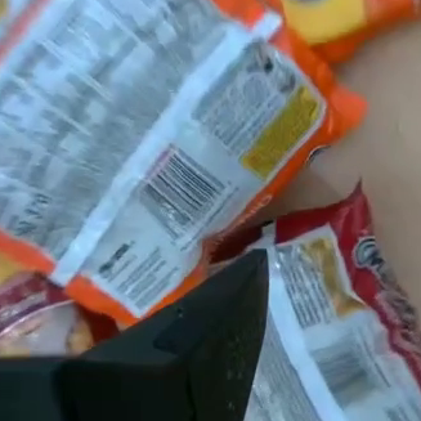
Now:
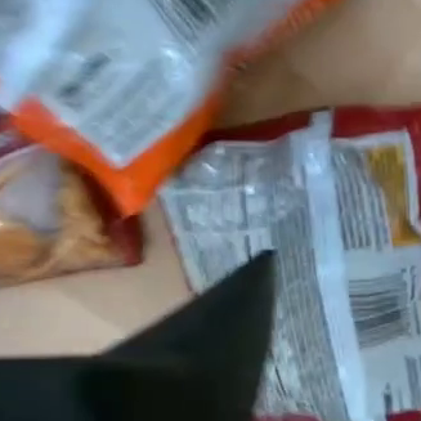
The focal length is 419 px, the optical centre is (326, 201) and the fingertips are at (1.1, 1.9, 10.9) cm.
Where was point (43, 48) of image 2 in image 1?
[90, 244]
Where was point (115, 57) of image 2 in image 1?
[132, 245]
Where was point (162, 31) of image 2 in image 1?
[161, 231]
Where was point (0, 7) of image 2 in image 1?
[65, 223]
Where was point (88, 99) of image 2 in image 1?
[116, 273]
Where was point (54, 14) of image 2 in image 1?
[98, 227]
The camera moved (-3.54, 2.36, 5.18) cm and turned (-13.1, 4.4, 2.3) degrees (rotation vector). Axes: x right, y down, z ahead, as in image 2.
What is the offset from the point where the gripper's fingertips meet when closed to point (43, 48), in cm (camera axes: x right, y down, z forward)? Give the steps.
Same point in image 1: (90, 244)
Lens distortion: small
With the camera's turn undone = (90, 244) rotated by (13.1, -4.4, -2.3) degrees = (46, 158)
Shift in y = 158 − 48 = 110 px
Pixels from centre = 158 − 201 = -43 px
Depth = (focal length × move down − pixels from centre × move ahead) / shift = (419 × 2.36 − (-43) × 5.18) / 110 = (988.84 − (-222.74)) / 110 = 1211.58 / 110 = 11.0 cm
Right of the camera = (x − centre x) × depth / focal length = (43 − 326) × 11.0 / 419 = -7.4 cm
Down from the camera = (y − centre y) × depth / focal length = (48 − 201) × 11.0 / 419 = -4.0 cm
From the fingertips = (right, down, depth) − fingertips = (-7.4, -4.0, 11.0) − (1.1, 1.9, 10.9) = (-8.5, -5.9, 0.1) cm
Would the fingertips close on that exact spot? no
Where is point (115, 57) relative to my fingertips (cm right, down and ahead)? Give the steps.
Same point in image 1: (132, 245)
Lens distortion: small
With the camera's turn undone = (132, 245) rotated by (13.1, -4.4, -2.3) degrees = (91, 157)
Shift in y = 157 − 57 = 100 px
Pixels from centre = 157 − 201 = -44 px
Depth = (focal length × move down − pixels from centre × move ahead) / shift = (419 × 2.36 − (-44) × 5.18) / 100 = (988.84 − (-227.92)) / 100 = 1216.76 / 100 = 12.2 cm
Right of the camera = (x − centre x) × depth / focal length = (115 − 326) × 12.2 / 419 = -6.1 cm
Down from the camera = (y − centre y) × depth / focal length = (57 − 201) × 12.2 / 419 = -4.2 cm
From the fingertips = (right, down, depth) − fingertips = (-6.1, -4.2, 12.2) − (1.1, 1.9, 10.9) = (-7.2, -6.1, 1.3) cm
Would the fingertips close on that exact spot? no
